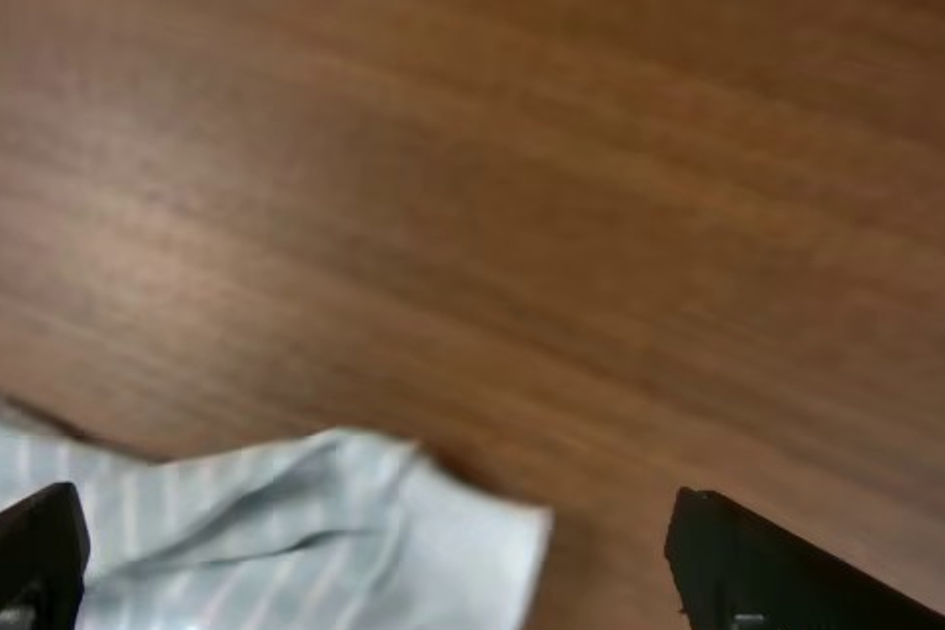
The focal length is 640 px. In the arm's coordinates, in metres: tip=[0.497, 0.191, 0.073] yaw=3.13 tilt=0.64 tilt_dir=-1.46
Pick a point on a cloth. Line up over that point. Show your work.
Cloth: at (309, 538)
Going straight down, the gripper lands at: (418, 473)
Error right in the picture: about -0.030 m
Error up in the picture: about -0.017 m
Picture right, in the arm's axes = (cos(yaw), sin(yaw)) = (cos(3.13), sin(3.13)) = (-1.000, 0.012)
Picture up, in the arm's axes = (-sin(yaw), cos(yaw)) = (-0.012, -1.000)
Move = error right * picture right + error up * picture up = -0.030 * (-1.000, 0.012) + (-0.017) * (-0.012, -1.000) = (0.030, 0.017) m
New position = tip + move = (0.497, 0.191) + (0.030, 0.017) = (0.527, 0.208) m
Length of the move = sqrt(0.030^2 + 0.017^2) = 0.034 m
Lined up to begin with (within 0.02 m)? 0.034 >= 0.02, so no
